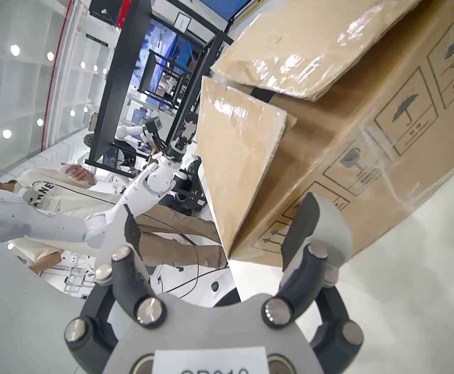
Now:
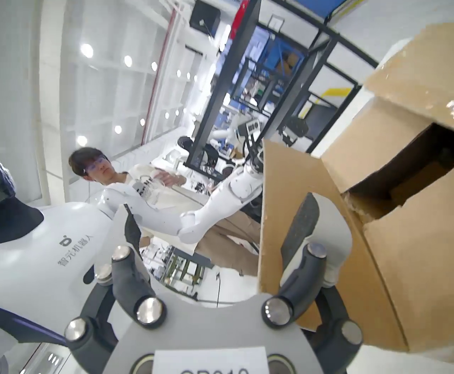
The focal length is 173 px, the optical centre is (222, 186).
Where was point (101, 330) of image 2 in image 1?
on the gripper
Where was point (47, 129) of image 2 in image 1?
out of view
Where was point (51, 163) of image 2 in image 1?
out of view
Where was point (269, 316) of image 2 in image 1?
on the gripper
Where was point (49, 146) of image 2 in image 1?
out of view
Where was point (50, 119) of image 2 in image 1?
out of view
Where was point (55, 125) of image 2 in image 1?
out of view
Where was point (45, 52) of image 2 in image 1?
out of view
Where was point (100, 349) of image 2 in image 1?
on the gripper
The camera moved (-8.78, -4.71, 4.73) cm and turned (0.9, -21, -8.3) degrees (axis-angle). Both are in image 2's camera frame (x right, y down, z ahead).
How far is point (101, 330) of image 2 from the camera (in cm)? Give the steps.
In image 1: it moves with the camera, so can't triangulate
Estimated depth ≈ 6.4 cm
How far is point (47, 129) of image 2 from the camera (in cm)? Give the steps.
In image 1: out of view, so can't triangulate
Estimated depth ≈ 341.5 cm
